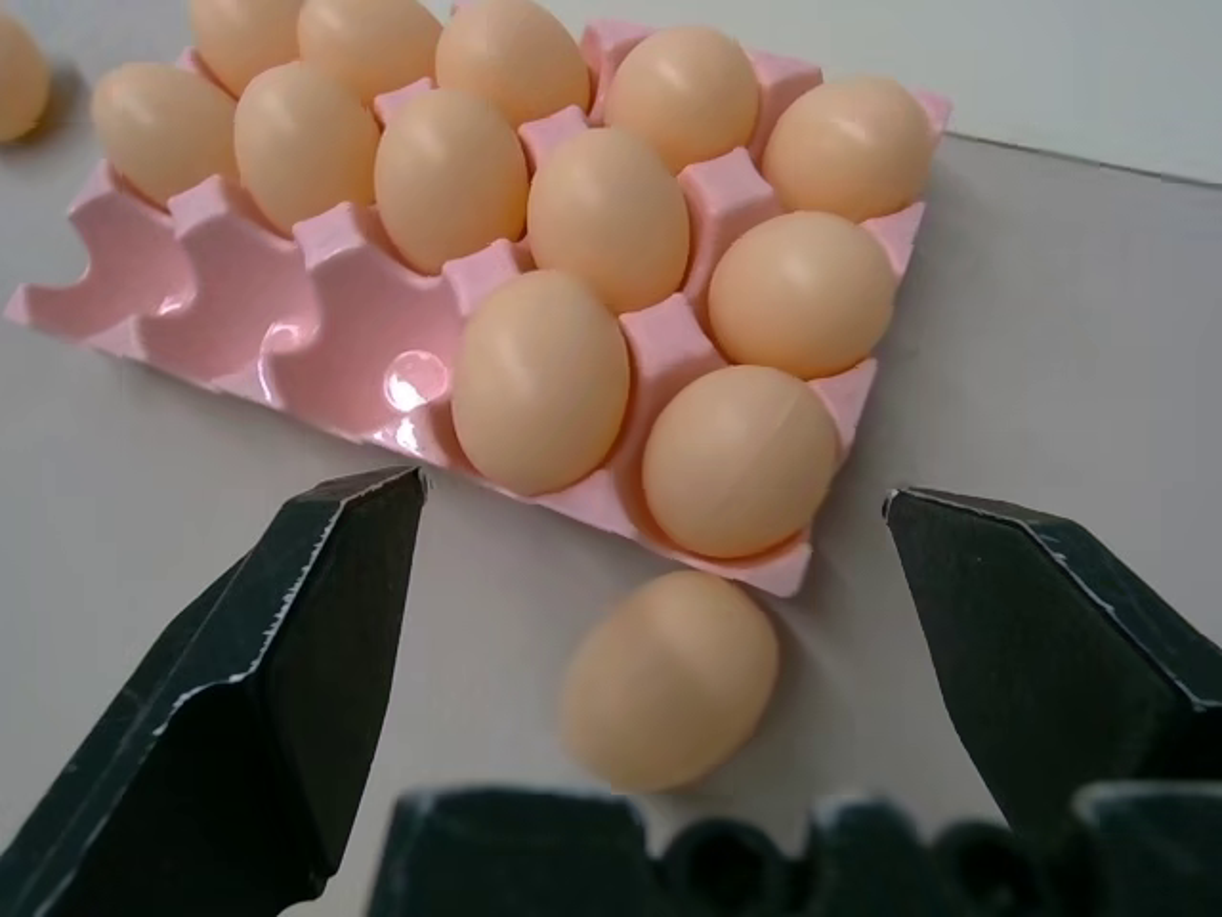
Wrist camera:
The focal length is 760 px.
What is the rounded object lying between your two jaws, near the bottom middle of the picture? An egg
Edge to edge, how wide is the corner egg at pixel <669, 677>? Roughly 4.8 centimetres.
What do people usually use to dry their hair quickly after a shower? A hair dryer
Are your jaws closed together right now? No, they're open
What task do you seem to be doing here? Putting eggs into a tray
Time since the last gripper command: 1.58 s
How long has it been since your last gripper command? 1.58 s
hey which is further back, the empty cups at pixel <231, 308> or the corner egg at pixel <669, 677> The empty cups.
